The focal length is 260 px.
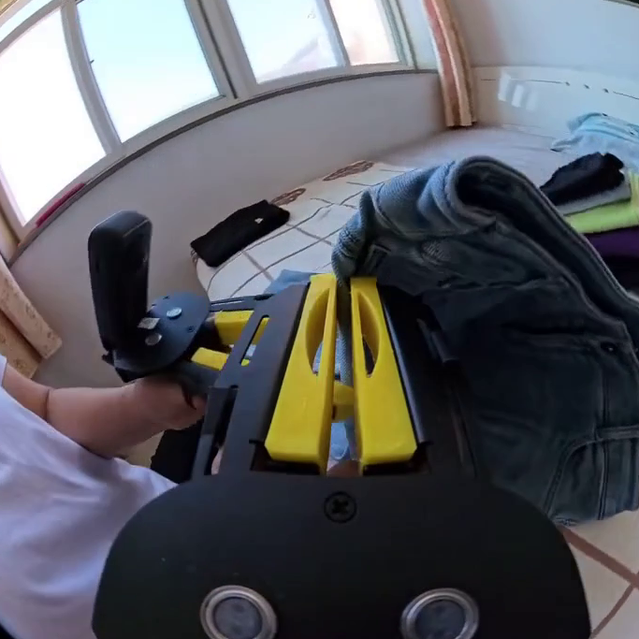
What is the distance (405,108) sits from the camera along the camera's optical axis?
1.203m

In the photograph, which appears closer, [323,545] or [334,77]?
[323,545]

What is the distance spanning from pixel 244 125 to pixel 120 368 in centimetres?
115.9

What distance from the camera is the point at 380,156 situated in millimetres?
1192

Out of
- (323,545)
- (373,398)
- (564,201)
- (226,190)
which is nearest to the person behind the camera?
(323,545)

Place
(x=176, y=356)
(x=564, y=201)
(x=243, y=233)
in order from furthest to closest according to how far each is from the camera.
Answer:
1. (x=243, y=233)
2. (x=564, y=201)
3. (x=176, y=356)

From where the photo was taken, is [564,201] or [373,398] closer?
[373,398]

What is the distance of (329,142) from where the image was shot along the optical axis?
1125 mm

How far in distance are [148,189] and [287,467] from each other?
118.0 centimetres

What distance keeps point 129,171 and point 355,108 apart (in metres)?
1.113

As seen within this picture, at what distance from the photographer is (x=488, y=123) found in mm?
1280

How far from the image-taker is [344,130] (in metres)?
1.125

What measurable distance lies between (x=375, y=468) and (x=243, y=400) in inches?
1.60

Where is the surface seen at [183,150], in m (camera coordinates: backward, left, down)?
(-0.850, 0.562, -0.667)

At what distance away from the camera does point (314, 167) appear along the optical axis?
3.794 feet

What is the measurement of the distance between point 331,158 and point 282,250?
0.778 metres

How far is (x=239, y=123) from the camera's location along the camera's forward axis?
90.2cm

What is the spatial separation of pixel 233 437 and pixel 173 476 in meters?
0.482

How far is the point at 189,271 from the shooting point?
109.5 centimetres

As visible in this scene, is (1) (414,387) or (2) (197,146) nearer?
(1) (414,387)

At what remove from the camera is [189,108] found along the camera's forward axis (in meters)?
0.864

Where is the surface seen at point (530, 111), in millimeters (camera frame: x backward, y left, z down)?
(-1001, -1343, -1363)

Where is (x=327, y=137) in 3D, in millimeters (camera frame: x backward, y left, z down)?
(-1108, -23, -896)
